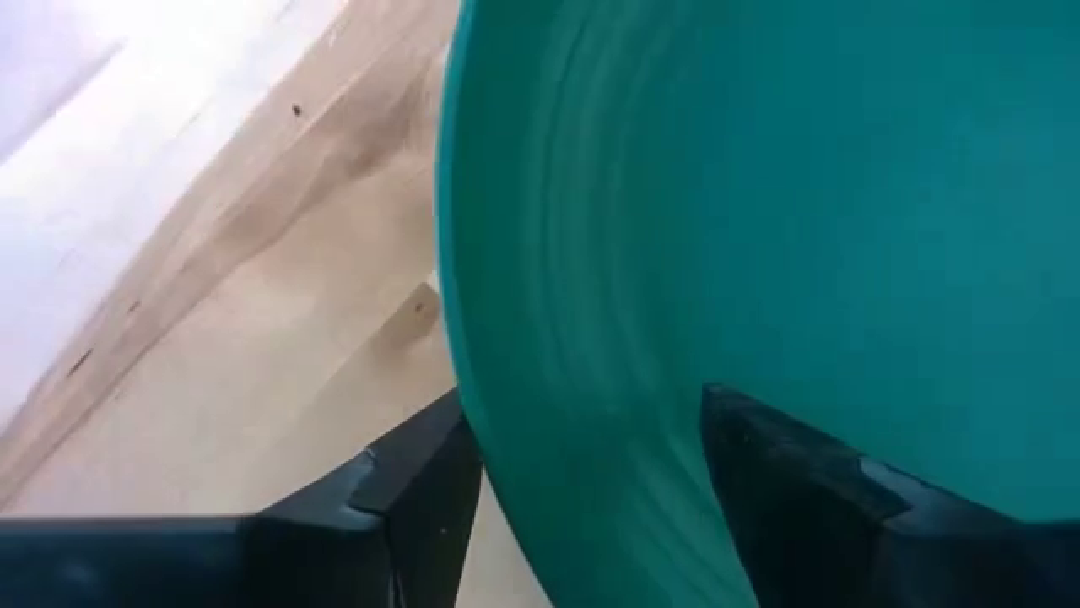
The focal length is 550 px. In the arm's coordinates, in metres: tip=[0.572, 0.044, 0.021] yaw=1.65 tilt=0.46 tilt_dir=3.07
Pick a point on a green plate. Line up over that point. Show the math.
Green plate: pixel (760, 179)
Spot straight below the gripper: (595, 404)
Error right in the image: about 0.039 m
Error up in the image: about 0.049 m
Image right, in the arm's axes = (cos(yaw), sin(yaw)) = (cos(1.65), sin(1.65)) = (-0.079, 0.997)
Image up, in the arm's axes = (-sin(yaw), cos(yaw)) = (-0.997, -0.079)
Move = error right * image right + error up * image up = 0.039 * (-0.079, 0.997) + 0.049 * (-0.997, -0.079) = (-0.052, 0.035) m
Target = tip + move = (0.572, 0.044) + (-0.052, 0.035) = (0.520, 0.079) m
Distance to move = sqrt((-0.052)^2 + 0.035^2) = 0.063 m
Already lined up (within 0.02 m)? 0.063 >= 0.02, so no
